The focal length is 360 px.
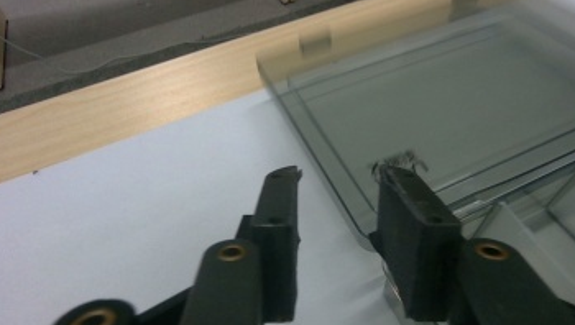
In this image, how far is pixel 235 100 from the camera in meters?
0.238

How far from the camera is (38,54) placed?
150.2 centimetres

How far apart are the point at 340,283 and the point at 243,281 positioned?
0.342 feet

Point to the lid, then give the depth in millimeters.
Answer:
(470, 97), 216 millimeters

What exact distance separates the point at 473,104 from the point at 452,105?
0.043ft

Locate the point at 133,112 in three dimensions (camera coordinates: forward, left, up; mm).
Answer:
(271, 113, 37)

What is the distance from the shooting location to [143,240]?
0.180 m

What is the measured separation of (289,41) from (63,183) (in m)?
0.200

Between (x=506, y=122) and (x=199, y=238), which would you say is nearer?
(x=199, y=238)

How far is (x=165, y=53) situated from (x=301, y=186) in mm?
1420

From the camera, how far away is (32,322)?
160 mm

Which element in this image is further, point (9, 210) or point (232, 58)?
point (232, 58)

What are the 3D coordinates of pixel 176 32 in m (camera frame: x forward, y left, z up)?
(1.538, 0.463, 0.548)

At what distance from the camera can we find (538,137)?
191 millimetres

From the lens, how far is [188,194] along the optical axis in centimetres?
19.5

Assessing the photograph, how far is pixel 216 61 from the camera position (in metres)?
0.301

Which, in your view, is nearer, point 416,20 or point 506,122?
point 506,122

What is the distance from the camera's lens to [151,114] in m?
0.268
